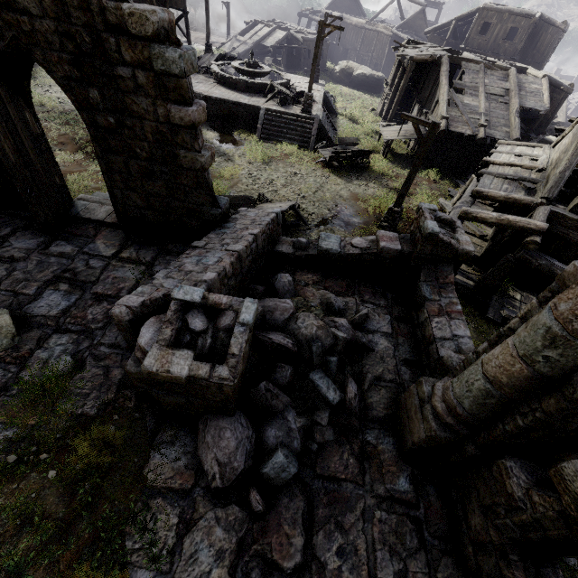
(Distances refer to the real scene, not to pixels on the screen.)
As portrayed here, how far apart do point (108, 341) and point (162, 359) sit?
282cm

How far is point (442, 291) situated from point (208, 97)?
1988 centimetres

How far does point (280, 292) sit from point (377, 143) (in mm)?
18733

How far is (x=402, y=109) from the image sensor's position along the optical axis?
25281 mm

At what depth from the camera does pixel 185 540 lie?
4.19 m

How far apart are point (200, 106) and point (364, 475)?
816 centimetres

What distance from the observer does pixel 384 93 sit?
2762 cm

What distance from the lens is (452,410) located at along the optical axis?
4.52m

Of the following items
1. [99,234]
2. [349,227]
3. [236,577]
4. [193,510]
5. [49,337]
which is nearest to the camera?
[236,577]

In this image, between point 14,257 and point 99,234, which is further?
point 99,234

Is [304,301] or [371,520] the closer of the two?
[371,520]

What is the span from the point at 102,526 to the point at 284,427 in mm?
2906

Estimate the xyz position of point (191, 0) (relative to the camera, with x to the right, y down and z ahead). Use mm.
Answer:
(-24167, -71825, 71938)

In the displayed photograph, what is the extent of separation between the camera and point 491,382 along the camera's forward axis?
153 inches

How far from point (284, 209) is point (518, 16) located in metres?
31.3

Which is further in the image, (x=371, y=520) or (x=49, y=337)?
(x=49, y=337)

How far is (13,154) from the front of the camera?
6.52m

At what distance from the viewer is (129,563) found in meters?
3.96

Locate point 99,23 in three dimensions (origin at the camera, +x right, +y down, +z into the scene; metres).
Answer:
(-3.48, -4.89, 5.32)

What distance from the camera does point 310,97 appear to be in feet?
63.2

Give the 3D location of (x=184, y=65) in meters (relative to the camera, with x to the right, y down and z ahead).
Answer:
(-2.04, -4.37, 5.65)

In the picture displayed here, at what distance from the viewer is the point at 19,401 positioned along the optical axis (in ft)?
15.9

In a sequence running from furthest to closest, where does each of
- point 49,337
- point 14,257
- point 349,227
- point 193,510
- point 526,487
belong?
point 349,227 → point 14,257 → point 49,337 → point 193,510 → point 526,487
